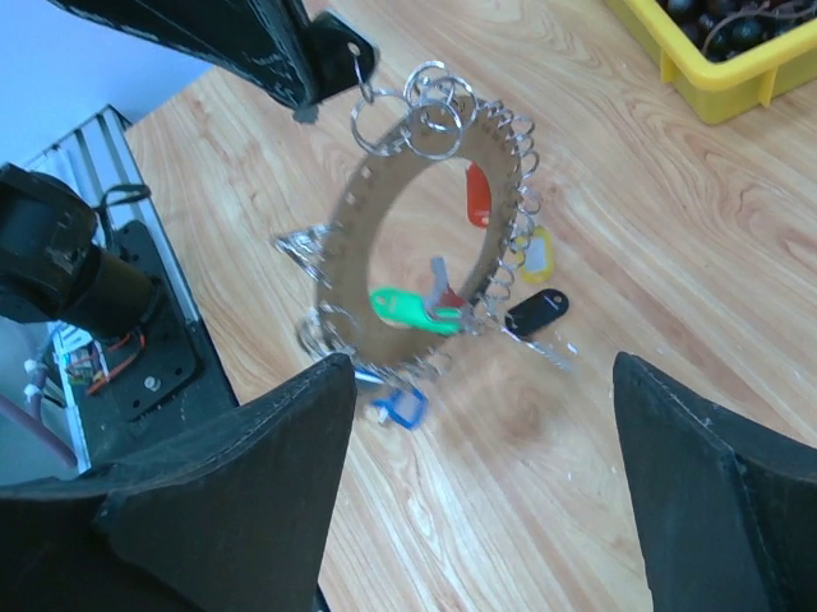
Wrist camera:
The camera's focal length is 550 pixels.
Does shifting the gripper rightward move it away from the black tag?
No
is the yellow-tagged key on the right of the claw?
Yes
